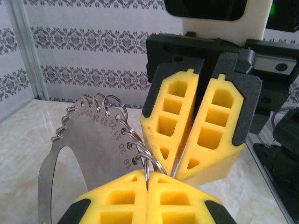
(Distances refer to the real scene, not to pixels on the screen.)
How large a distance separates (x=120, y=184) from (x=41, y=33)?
723 mm

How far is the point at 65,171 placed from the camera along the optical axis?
0.394 metres

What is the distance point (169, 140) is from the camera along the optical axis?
0.097 meters

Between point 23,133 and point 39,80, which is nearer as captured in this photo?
point 23,133

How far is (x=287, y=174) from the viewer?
370 mm

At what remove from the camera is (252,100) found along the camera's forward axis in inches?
3.72

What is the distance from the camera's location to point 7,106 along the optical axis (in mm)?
606

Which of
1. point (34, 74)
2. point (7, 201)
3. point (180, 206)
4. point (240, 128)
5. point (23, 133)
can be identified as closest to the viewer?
point (180, 206)

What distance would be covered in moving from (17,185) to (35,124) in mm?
229

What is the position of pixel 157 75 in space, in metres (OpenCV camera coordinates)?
(0.007, -0.024, 0.114)

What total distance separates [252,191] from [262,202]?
24mm

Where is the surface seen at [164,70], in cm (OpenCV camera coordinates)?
(1.1, -2.6, 11.4)

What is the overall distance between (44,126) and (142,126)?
51.9 centimetres

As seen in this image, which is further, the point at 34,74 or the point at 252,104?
the point at 34,74

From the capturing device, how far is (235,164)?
426 millimetres

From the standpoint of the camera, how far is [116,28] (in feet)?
1.931

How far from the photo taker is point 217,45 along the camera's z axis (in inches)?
4.52
